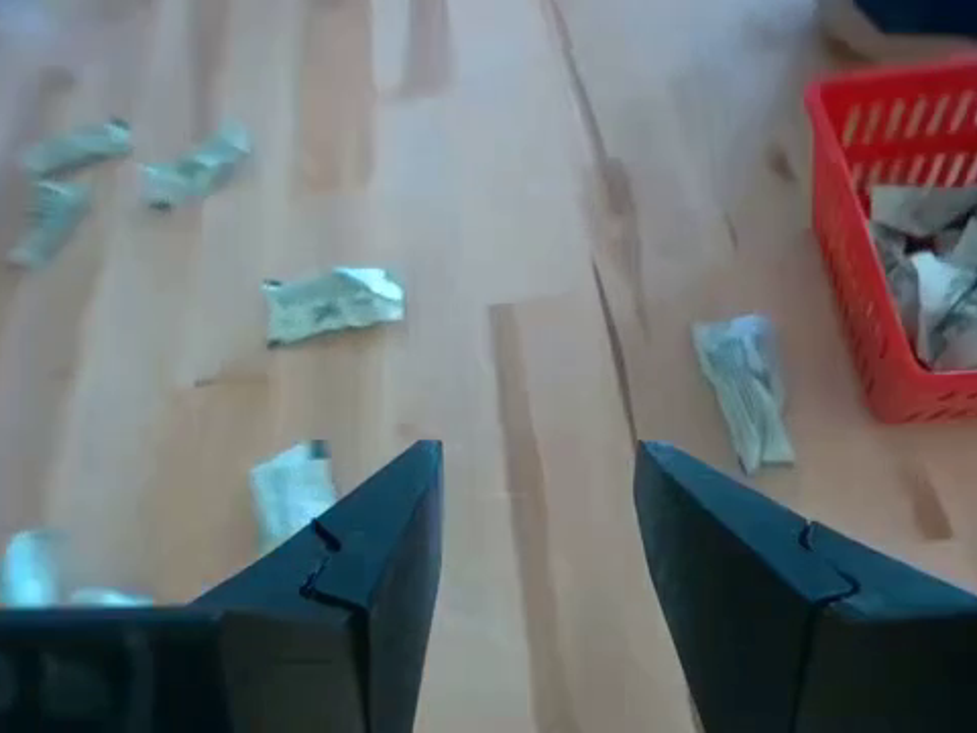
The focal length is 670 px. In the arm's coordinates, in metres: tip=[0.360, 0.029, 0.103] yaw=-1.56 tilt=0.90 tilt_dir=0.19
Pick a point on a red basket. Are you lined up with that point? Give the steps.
Red basket: pixel (923, 125)
Going straight down, the gripper lands at: (602, 601)
Error right in the picture ≈ 0.122 m
Error up in the picture ≈ 0.144 m
Picture right, in the arm's axes = (cos(yaw), sin(yaw)) = (cos(-1.56), sin(-1.56)) = (0.011, -1.000)
Picture up, in the arm's axes = (-sin(yaw), cos(yaw)) = (1.000, 0.011)
Move = error right * picture right + error up * picture up = 0.122 * (0.011, -1.000) + 0.144 * (1.000, 0.011) = (0.145, -0.120) m
Goal = tip + move = (0.360, 0.029) + (0.145, -0.120) = (0.505, -0.091) m
Distance to move = sqrt(0.145^2 + (-0.120)^2) = 0.188 m
Lined up (within 0.02 m)? 0.188 >= 0.02, so no
